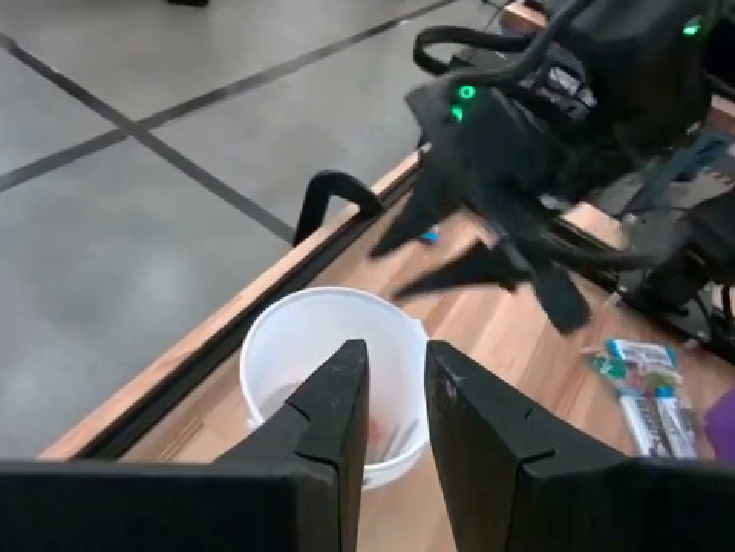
Question: If you stretched a string from point x=86, y=65 straight to point x=356, y=223, how long would it be? Reply in plain English.
Answer: 2.31m

Question: What's the depth of point x=561, y=400 in this frame? Reply in plain English.
Answer: It's roughly 0.53m from the lens.

Question: What's the camera depth reading for point x=250, y=112? Reply in plain English.
Answer: I'd say 2.37m.

Question: Camera-to-point x=356, y=223 range? Reply in plain English.
Answer: The depth is 0.61m.

Question: Need depth of point x=141, y=344 from the camera. Reply in plain English.
Answer: I'd say 1.40m.

Question: Seen from the camera, which is farther off, point x=504, y=236 or point x=88, y=183? Reply in plain English.
Answer: Point x=88, y=183, by depth.

Question: the depth at point x=86, y=65? Reply in plain English.
Answer: Approximately 2.28m.

Question: Can you measure point x=250, y=112 to point x=504, y=236? Reply in plain English.
Answer: Straight line: 2.31m.

